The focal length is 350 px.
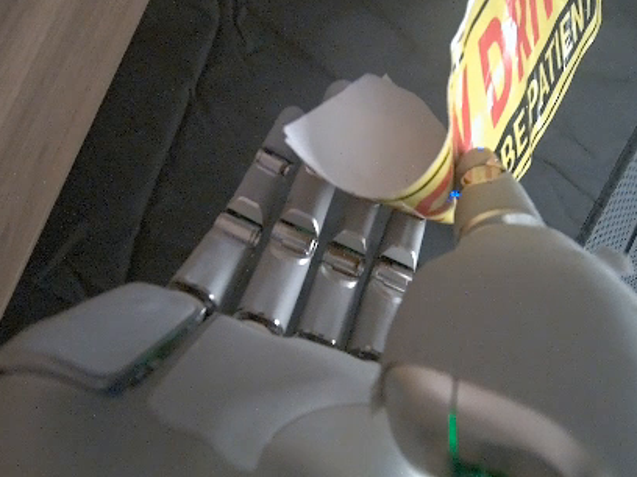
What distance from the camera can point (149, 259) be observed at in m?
0.479

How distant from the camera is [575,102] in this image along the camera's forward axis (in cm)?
62.5

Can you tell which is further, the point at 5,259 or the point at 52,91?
the point at 5,259

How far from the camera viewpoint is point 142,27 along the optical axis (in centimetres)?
43.8

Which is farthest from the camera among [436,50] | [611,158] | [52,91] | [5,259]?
[611,158]

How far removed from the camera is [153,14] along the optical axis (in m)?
0.439

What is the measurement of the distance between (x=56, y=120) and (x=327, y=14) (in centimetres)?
34.4

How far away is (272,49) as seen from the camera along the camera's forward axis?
47.7 cm

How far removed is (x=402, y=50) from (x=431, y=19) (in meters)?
0.065

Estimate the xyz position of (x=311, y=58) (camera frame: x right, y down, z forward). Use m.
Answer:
(-0.007, -0.228, 0.492)

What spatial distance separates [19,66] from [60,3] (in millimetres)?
53

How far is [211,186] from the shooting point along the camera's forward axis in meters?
0.485

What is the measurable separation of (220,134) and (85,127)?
0.147 m

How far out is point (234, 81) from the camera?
1.548 ft

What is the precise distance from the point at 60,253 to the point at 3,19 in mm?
293

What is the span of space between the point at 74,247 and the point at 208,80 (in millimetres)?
257

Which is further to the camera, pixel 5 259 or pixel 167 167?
pixel 167 167

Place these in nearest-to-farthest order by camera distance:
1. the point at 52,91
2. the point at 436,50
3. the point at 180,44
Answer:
the point at 52,91
the point at 180,44
the point at 436,50

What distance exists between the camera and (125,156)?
45.4 centimetres

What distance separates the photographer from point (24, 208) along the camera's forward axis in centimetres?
35.8

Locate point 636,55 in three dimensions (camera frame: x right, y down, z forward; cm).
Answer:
(60.5, -32.1, 63.9)

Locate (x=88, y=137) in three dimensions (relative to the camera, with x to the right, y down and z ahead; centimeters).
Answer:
(-27.3, -11.0, 44.1)

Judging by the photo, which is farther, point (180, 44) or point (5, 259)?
point (180, 44)
